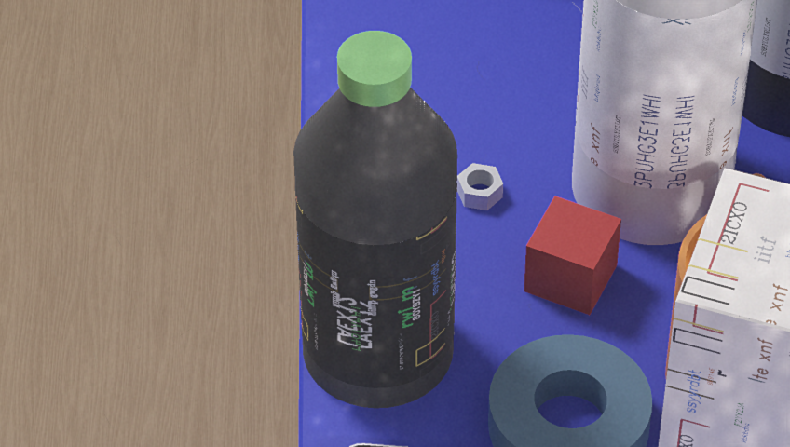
<question>depth from camera for the nut at <480, 178></question>
<answer>~4.3 feet.</answer>
<question>Guess how far the bottle at <376, 231> is from the lens.</question>
<answer>~3.7 feet.</answer>
<question>Measure the straight-line distance from the point at <343, 407> to the point at <657, 393>.</question>
<answer>~0.5 feet.</answer>
<question>From where this photo was taken, how far away is the cube at <572, 255>?</question>
<answer>~4.1 feet.</answer>
